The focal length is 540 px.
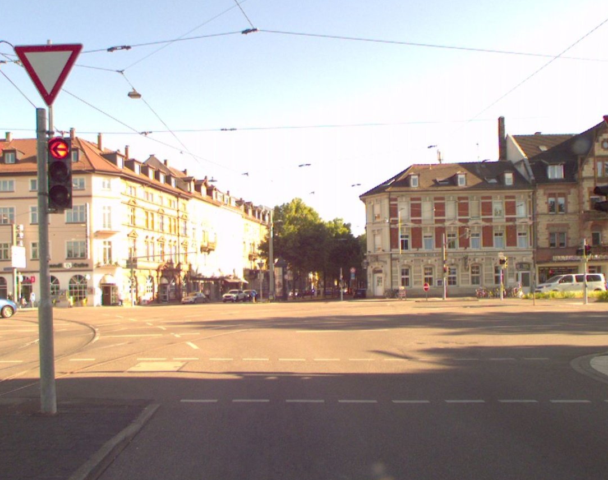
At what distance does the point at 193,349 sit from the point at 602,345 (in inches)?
367

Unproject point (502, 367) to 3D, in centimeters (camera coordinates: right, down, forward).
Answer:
(349, 226, 989)

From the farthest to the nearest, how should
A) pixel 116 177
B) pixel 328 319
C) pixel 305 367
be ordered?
1. pixel 116 177
2. pixel 328 319
3. pixel 305 367

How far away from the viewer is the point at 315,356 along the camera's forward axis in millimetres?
11081

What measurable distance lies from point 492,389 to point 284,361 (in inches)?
154

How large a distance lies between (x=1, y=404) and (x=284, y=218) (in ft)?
207

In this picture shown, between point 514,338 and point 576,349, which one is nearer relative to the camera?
point 576,349

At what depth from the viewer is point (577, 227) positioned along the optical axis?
60.2 meters

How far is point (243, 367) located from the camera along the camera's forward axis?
31.1 ft

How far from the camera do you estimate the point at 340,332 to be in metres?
16.1

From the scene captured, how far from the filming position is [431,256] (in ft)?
193

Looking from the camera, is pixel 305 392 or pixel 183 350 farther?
pixel 183 350

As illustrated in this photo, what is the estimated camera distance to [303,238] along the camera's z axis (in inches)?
2729

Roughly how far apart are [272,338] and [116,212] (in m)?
48.2

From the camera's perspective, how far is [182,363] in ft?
32.2

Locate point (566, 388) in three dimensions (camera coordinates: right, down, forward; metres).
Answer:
(3.71, 2.12, 7.99)

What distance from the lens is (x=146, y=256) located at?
5710 centimetres

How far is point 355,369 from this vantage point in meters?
9.34

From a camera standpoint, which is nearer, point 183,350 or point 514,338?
point 183,350

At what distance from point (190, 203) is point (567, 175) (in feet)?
153

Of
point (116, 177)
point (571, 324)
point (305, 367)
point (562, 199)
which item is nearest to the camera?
point (305, 367)

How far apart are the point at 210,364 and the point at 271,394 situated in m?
2.76

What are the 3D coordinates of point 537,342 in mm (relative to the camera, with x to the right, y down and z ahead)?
(5598, 2491, 13623)
